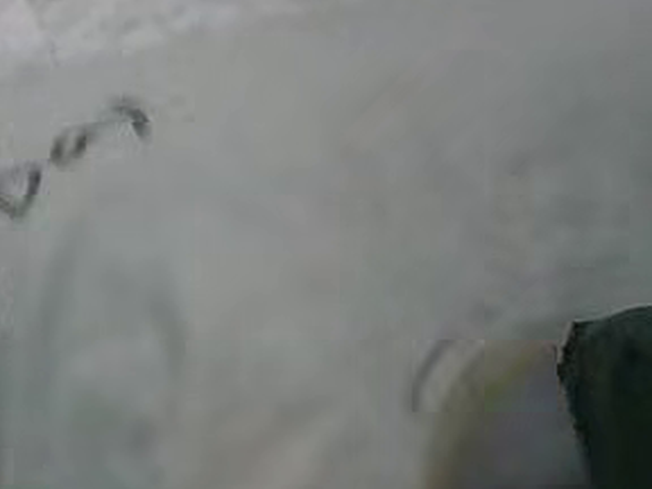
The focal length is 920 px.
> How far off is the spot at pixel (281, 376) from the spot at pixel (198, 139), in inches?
4.0 inches
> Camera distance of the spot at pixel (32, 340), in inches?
9.5 inches
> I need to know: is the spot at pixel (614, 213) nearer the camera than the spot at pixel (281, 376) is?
nope
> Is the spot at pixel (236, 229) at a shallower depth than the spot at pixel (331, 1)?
yep
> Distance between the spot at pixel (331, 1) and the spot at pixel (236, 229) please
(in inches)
25.5 inches
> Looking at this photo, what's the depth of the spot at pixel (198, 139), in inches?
10.8 inches
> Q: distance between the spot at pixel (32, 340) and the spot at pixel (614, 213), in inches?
6.1 inches
